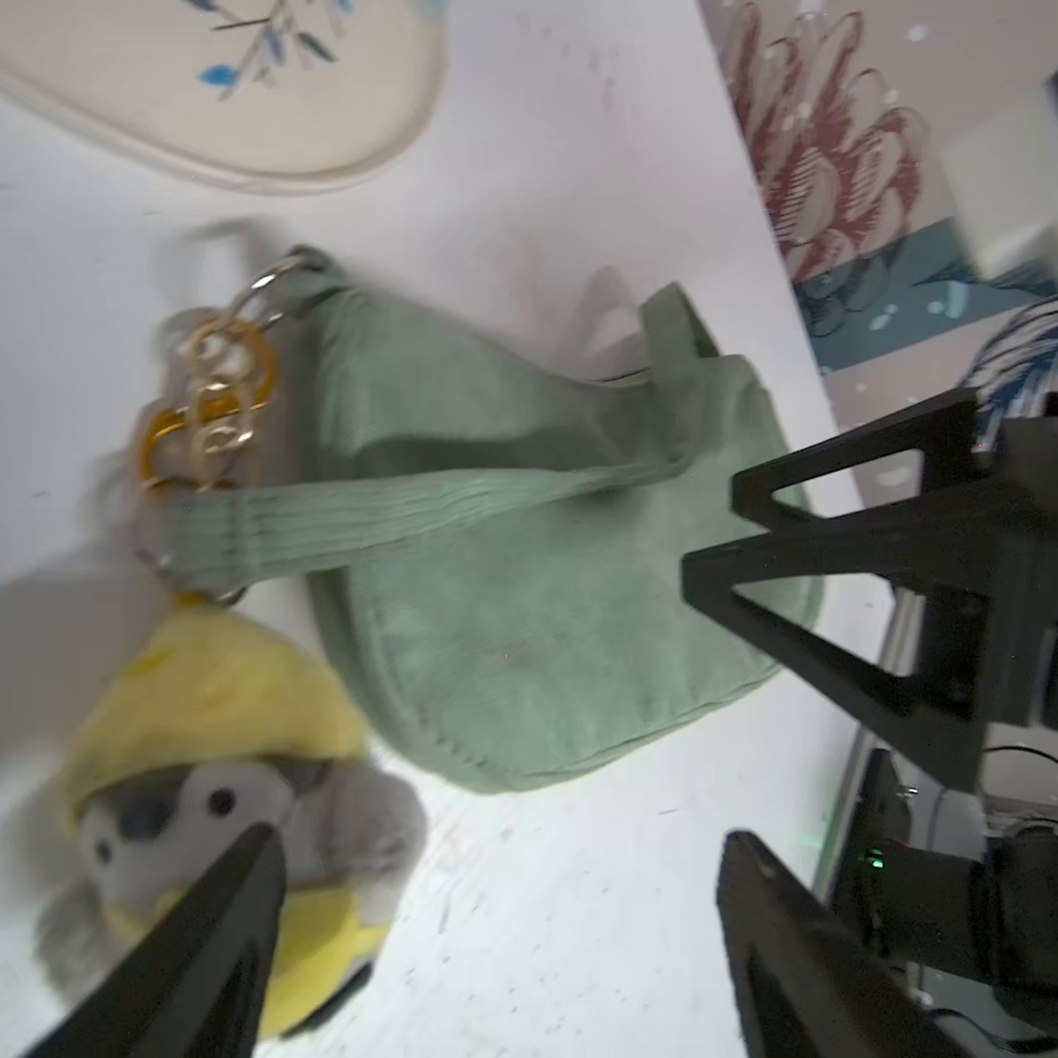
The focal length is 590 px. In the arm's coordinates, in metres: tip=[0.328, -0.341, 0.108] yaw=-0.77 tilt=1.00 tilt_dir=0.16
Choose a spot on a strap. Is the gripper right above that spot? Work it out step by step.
Strap: at (284, 531)
Where the gripper would land: (403, 824)
Offset right in the image ≈ -0.017 m
Offset up in the image ≈ 0.058 m
Image right, in the arm's axes = (cos(yaw), sin(yaw)) = (cos(-0.77), sin(-0.77)) = (0.718, -0.696)
Image up, in the arm's axes = (-sin(yaw), cos(yaw)) = (0.696, 0.718)
Move = offset right * image right + offset up * image up = -0.017 * (0.718, -0.696) + 0.058 * (0.696, 0.718) = (0.028, 0.053) m
Target = tip + move = (0.328, -0.341) + (0.028, 0.053) = (0.356, -0.288) m
Distance to move = sqrt(0.028^2 + 0.053^2) = 0.060 m
Lined up (within 0.02 m)? 0.060 >= 0.02, so no
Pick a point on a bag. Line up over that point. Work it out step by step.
Bag: at (508, 504)
Where the gripper would land: (403, 824)
Offset right in the image ≈ 0.049 m
Offset up in the image ≈ 0.076 m
Image right, in the arm's axes = (cos(yaw), sin(yaw)) = (cos(-0.77), sin(-0.77)) = (0.718, -0.696)
Image up, in the arm's axes = (-sin(yaw), cos(yaw)) = (0.696, 0.718)
Move = offset right * image right + offset up * image up = 0.049 * (0.718, -0.696) + 0.076 * (0.696, 0.718) = (0.088, 0.020) m
Target = tip + move = (0.328, -0.341) + (0.088, 0.020) = (0.416, -0.321) m
Distance to move = sqrt(0.088^2 + 0.020^2) = 0.090 m
Lined up before the move (within 0.02 m)? 0.090 >= 0.02, so no
